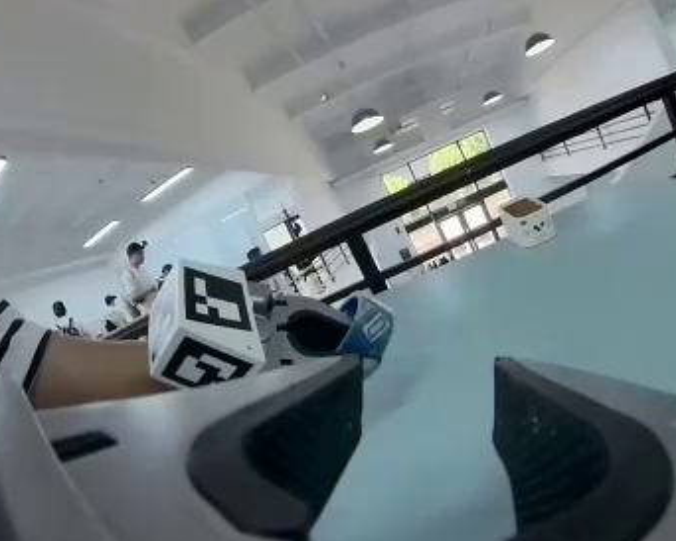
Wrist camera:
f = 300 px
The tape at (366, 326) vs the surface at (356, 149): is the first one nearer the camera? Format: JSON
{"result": true}
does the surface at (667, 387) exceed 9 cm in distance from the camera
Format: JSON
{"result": true}
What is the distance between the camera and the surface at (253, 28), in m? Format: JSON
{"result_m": 3.119}
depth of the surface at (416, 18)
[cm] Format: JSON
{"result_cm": 352.5}
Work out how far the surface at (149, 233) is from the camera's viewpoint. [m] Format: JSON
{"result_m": 5.763}
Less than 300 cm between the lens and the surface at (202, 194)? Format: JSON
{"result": false}
